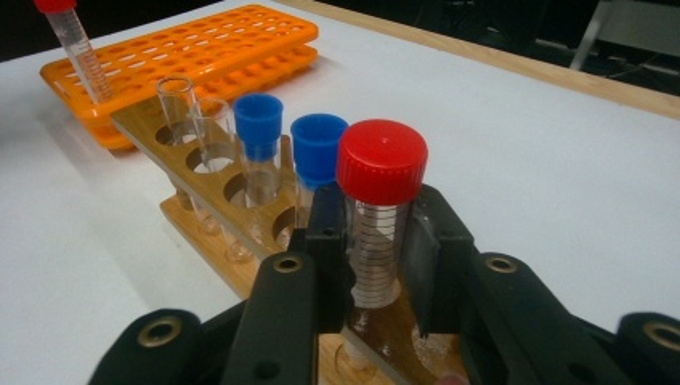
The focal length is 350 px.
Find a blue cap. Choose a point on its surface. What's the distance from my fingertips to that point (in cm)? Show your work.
Where the fingertips would meet: pixel (366, 218), depth ≈ 11.2 cm
Blue cap: pixel (318, 130), depth ≈ 8.4 cm
Ahead = object depth − fingertip depth = 8.4 − 11.2 = -2.8 cm
Right of the fingertips ≈ -1.4 cm
Down from the fingertips ≈ -2.3 cm
Straight-line distance = √(ahead² + right² + down²) = √((-2.8)² + (-1.4)² + (-2.3)²) = 3.9 cm
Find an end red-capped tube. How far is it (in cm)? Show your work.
Location: (384, 148)
Edges: (339, 159), (424, 165)
Apparent size = √((424 − 339)² + (165 − 159)²) = 85 px
Real size ≈ 1.6 cm
Distance = focal length × real size ÷ apparent size = 350 × 1.6 ÷ 85 = 6.6 cm
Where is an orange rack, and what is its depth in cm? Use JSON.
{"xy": [239, 50], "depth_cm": 33.1}
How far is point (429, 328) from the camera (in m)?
0.079
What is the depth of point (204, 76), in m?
0.304
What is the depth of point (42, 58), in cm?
44.1
